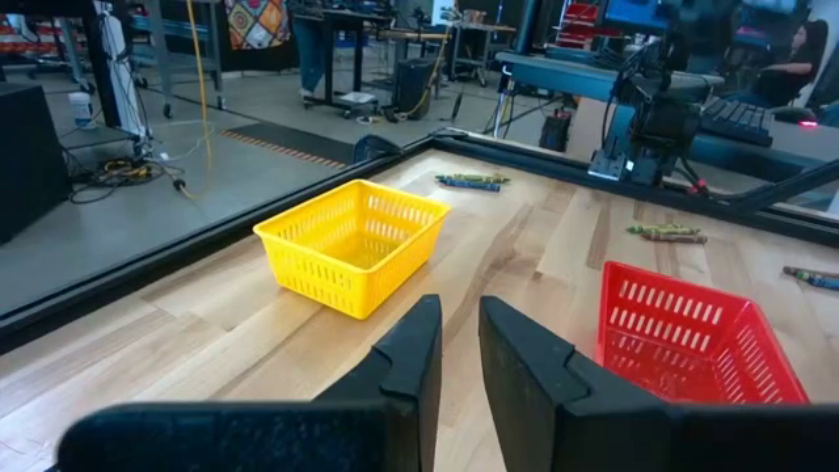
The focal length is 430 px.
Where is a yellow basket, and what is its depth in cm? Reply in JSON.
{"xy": [348, 243], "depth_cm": 44.0}
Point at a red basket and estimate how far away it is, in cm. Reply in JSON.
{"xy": [688, 345], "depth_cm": 34.1}
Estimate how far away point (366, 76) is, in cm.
522.6
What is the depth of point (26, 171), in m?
1.925
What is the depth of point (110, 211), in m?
2.161
